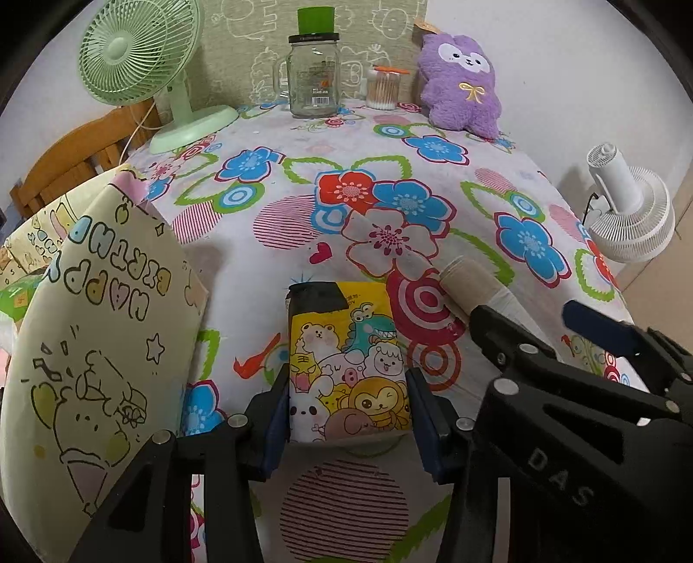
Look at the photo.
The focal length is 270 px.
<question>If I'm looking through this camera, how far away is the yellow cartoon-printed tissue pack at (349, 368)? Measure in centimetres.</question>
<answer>10.4 cm.</answer>
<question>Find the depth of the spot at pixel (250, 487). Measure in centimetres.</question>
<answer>9.6 cm.</answer>
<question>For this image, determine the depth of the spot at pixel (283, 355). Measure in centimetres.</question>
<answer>13.4 cm.</answer>
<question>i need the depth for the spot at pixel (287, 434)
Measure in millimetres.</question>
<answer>90 mm.</answer>
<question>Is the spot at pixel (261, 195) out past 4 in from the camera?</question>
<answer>Yes.</answer>
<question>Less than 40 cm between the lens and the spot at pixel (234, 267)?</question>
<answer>Yes.</answer>
